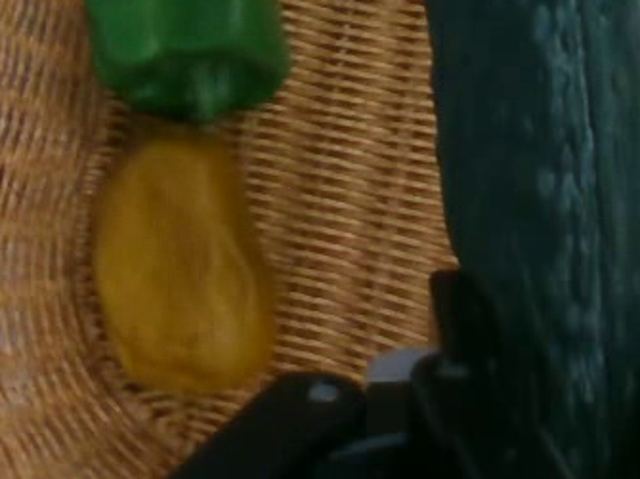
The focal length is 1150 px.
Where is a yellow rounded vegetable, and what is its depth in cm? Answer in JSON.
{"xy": [182, 271], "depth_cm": 38.1}
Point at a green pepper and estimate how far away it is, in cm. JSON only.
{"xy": [182, 2], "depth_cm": 38.9}
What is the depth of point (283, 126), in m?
0.439
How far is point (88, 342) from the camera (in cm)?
43.2
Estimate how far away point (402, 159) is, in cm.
43.0
